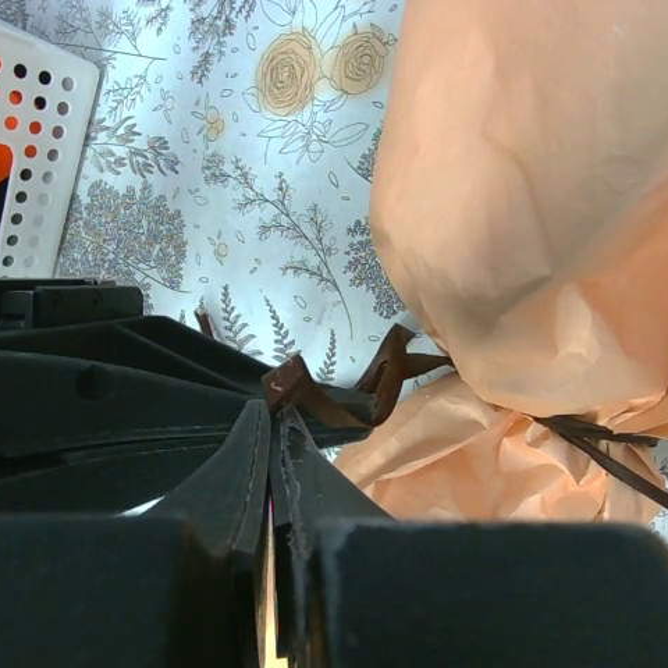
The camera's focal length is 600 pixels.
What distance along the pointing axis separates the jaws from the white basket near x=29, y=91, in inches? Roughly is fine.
10 in

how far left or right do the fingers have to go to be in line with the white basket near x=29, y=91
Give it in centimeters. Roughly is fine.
left 14 cm

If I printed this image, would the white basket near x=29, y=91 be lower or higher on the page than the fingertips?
higher

